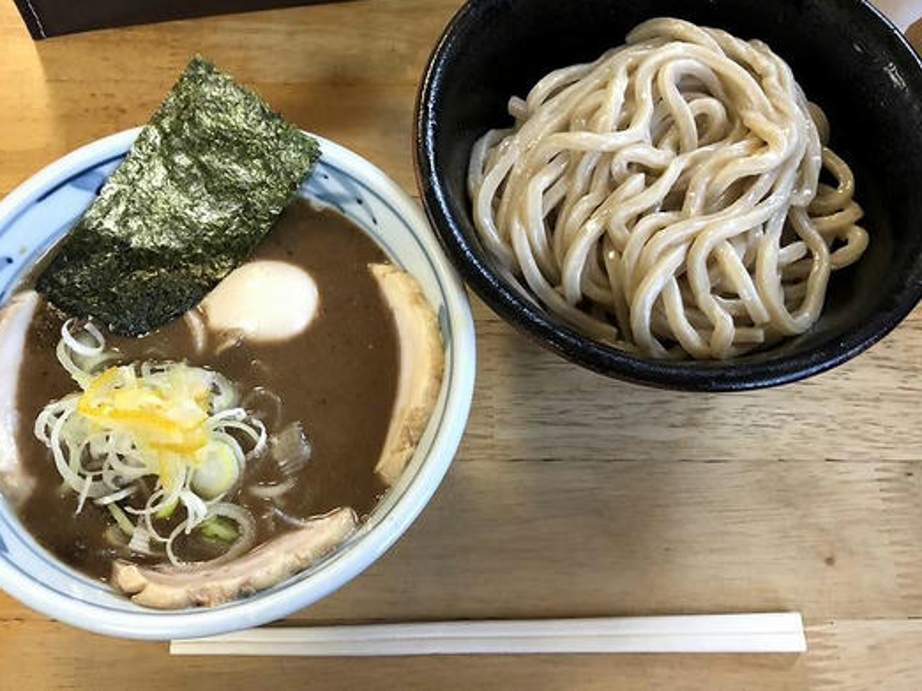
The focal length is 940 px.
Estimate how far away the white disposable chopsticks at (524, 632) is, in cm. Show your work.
Edges: (176, 640), (804, 636)
Physical span: about 22.1 cm
Span in pixels = sqrt((804 - 176)^2 + (640 - 636)^2) = 628 px
Depth = focal length * physical span / span in pixels = 940 * 22.1 / 628 = 33.1 cm
